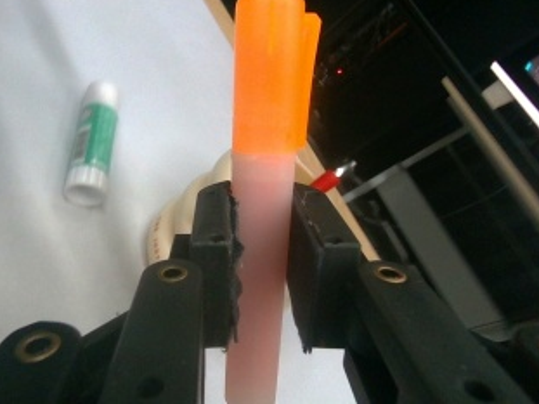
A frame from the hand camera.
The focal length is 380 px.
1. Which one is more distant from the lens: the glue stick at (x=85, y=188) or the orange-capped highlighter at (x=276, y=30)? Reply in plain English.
Measured from the camera, the farther of the glue stick at (x=85, y=188) and the orange-capped highlighter at (x=276, y=30) is the glue stick.
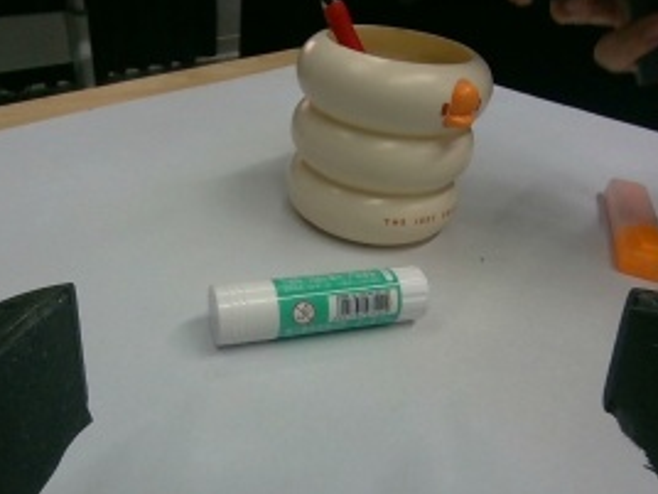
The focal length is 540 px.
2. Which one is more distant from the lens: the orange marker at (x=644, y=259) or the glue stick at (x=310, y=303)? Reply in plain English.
Measured from the camera, the farther of the orange marker at (x=644, y=259) and the glue stick at (x=310, y=303) is the orange marker.
